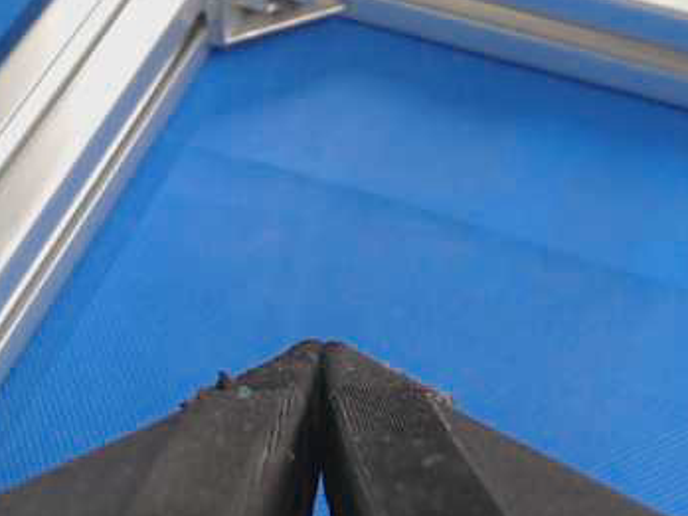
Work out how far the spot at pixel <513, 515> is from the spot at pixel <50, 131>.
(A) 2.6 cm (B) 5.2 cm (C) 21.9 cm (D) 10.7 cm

C

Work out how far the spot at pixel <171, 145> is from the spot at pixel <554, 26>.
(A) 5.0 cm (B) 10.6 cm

B

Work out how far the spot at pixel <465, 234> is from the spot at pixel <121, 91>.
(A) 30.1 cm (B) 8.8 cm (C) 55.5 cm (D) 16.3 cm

B

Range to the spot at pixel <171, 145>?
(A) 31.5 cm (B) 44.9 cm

A

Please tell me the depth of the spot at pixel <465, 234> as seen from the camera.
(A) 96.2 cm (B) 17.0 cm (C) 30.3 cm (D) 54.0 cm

C

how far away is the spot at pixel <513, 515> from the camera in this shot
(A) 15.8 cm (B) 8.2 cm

B

